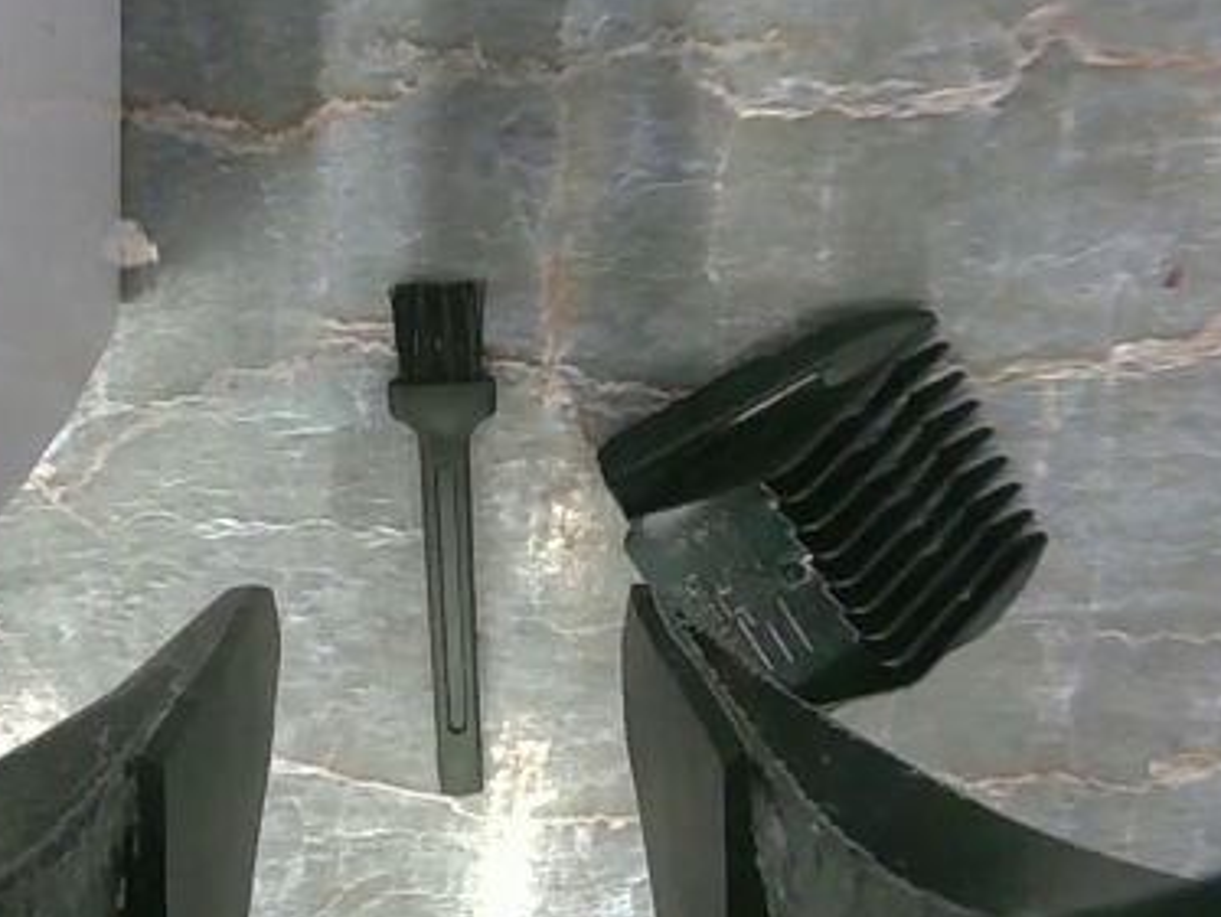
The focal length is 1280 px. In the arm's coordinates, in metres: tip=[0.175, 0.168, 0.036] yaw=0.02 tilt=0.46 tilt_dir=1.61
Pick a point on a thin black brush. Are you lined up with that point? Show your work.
Thin black brush: pixel (452, 566)
Where the gripper would land: (453, 518)
Offset right in the picture ≈ -0.001 m
Offset up in the picture ≈ -0.007 m
Picture right, in the arm's axes = (cos(yaw), sin(yaw)) = (cos(0.02), sin(0.02)) = (1.000, 0.020)
Picture up, in the arm's axes = (-sin(yaw), cos(yaw)) = (-0.020, 1.000)
Move = offset right * picture right + offset up * picture up = -0.001 * (1.000, 0.020) + (-0.007) * (-0.020, 1.000) = (-0.001, -0.007) m
Target = tip + move = (0.175, 0.168) + (-0.001, -0.007) = (0.174, 0.161) m
Distance to move = sqrt((-0.001)^2 + (-0.007)^2) = 0.007 m
Lined up (within 0.02 m)? 0.007 < 0.02, so yes
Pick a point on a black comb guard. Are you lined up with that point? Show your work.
Black comb guard: pixel (834, 510)
Where the gripper would land: (453, 518)
Offset right in the picture ≈ 0.046 m
Offset up in the picture ≈ 0.008 m
Picture right, in the arm's axes = (cos(yaw), sin(yaw)) = (cos(0.02), sin(0.02)) = (1.000, 0.020)
Picture up, in the arm's axes = (-sin(yaw), cos(yaw)) = (-0.020, 1.000)
Move = offset right * picture right + offset up * picture up = 0.046 * (1.000, 0.020) + 0.008 * (-0.020, 1.000) = (0.046, 0.009) m
Target = tip + move = (0.175, 0.168) + (0.046, 0.009) = (0.221, 0.177) m
Distance to move = sqrt(0.046^2 + 0.009^2) = 0.047 m
Lined up (within 0.02 m)? 0.047 >= 0.02, so no
